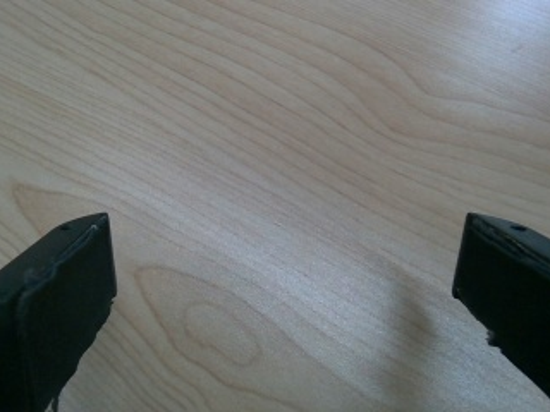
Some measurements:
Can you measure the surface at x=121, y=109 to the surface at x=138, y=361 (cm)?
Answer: Around 9.5 centimetres.
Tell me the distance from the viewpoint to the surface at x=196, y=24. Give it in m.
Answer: Close to 0.168 metres.
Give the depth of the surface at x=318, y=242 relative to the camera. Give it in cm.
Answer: Its depth is about 12.2 centimetres.
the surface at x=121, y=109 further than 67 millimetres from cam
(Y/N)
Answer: Y
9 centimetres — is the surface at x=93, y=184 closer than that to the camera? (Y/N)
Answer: N
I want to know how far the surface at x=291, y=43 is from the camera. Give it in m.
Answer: 0.164 metres.
